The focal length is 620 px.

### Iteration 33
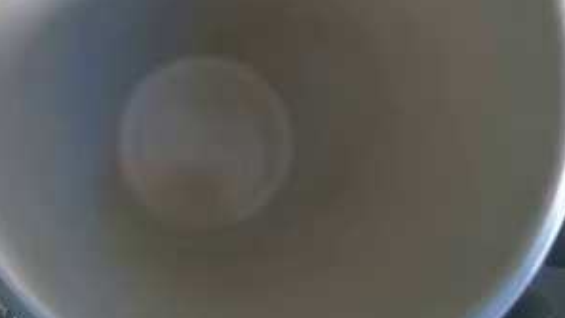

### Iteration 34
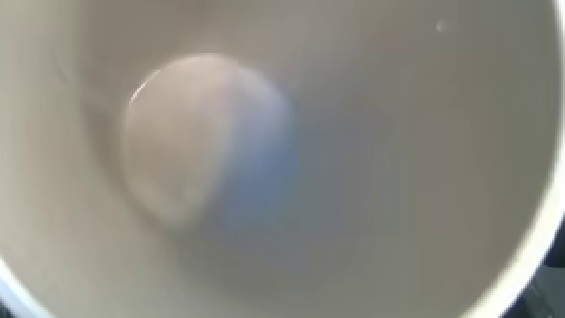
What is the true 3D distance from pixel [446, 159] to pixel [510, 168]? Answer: About 14 millimeters.
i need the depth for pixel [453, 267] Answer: About 82 millimeters.
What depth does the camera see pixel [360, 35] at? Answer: About 113 millimeters.
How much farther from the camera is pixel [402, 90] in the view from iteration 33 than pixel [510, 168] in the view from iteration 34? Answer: 26 millimeters.
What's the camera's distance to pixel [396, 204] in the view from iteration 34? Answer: About 102 millimeters.
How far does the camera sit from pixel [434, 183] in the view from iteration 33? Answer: About 97 millimeters.
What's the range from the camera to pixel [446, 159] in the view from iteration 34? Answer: About 95 millimeters.
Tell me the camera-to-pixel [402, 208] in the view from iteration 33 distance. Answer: About 101 millimeters.
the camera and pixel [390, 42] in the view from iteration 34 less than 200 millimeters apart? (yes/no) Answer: Yes.
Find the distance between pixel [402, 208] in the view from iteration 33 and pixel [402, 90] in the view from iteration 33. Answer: About 20 millimeters.
